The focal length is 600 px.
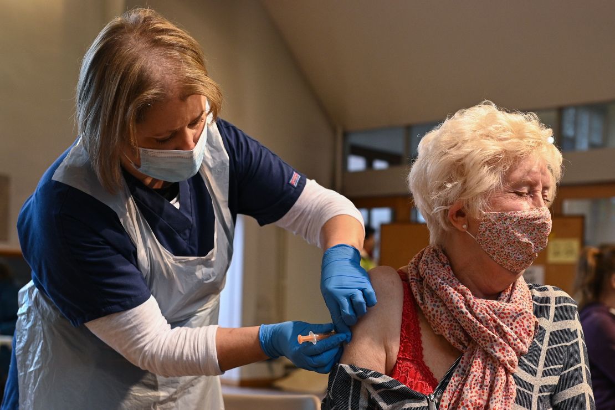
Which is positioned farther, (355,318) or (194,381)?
(194,381)

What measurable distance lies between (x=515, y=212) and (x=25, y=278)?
9.60ft

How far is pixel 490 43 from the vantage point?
419cm

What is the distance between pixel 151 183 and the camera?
1446 millimetres

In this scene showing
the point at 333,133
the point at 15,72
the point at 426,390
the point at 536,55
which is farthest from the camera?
the point at 333,133

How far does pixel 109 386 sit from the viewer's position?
4.79 feet

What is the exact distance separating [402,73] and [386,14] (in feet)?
2.19

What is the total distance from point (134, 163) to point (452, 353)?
0.81 metres

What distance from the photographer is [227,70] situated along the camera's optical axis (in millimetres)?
4891

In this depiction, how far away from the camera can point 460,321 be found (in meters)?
1.23

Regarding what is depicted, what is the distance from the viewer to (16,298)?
11.0 ft

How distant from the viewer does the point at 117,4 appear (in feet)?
11.8

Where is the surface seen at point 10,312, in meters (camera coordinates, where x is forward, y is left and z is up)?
(3.30, 1.64, -0.59)

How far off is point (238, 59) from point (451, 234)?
393 cm

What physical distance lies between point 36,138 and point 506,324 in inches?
117

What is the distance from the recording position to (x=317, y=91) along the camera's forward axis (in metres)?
5.21

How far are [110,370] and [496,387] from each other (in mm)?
900

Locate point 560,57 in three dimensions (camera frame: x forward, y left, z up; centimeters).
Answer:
(421, -178, 104)

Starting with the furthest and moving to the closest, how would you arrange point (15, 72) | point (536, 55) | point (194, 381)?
1. point (536, 55)
2. point (15, 72)
3. point (194, 381)

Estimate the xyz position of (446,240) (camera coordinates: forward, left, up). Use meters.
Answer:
(1.38, -0.32, -0.08)

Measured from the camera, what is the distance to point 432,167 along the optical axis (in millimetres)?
1331

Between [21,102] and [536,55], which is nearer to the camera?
[21,102]
